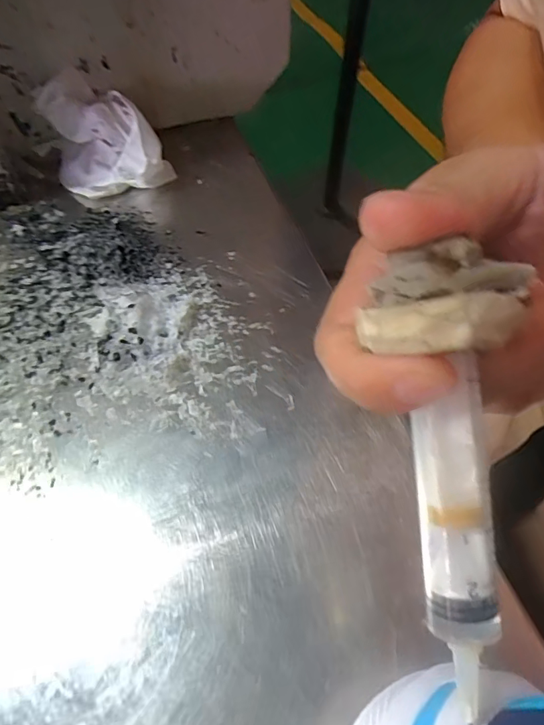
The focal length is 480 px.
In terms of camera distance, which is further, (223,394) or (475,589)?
(223,394)

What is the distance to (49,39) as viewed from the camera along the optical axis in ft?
0.902

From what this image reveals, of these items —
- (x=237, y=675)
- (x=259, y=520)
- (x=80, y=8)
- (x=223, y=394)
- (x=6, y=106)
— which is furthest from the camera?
(x=6, y=106)

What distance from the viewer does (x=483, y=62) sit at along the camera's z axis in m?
0.277

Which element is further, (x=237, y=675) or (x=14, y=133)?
(x=14, y=133)

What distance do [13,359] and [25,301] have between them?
1.48 inches

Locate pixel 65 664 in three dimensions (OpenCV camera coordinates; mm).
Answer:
(-75, 109, 173)

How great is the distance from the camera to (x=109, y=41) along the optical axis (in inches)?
11.05

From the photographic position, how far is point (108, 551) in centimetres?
19.2

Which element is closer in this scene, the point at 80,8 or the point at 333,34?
the point at 80,8

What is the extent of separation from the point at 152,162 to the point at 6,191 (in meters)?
0.093

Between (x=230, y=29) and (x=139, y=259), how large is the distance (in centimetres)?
16.2

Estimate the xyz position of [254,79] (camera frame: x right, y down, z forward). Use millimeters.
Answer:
(-12, -203, 343)

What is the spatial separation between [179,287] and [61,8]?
16.6cm

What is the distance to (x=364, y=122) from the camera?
4.572ft

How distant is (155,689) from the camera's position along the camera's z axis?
0.169 m

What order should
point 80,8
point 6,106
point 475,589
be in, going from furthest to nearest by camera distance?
point 6,106
point 80,8
point 475,589

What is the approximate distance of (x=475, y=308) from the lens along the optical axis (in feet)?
0.313

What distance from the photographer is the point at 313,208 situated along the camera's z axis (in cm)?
146.8

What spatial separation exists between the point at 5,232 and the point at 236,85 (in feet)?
0.605

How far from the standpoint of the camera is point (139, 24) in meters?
0.280

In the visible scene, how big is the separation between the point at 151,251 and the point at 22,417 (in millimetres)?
116

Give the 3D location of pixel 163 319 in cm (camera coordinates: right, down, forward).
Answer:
(-5.5, -2.2, 24.5)
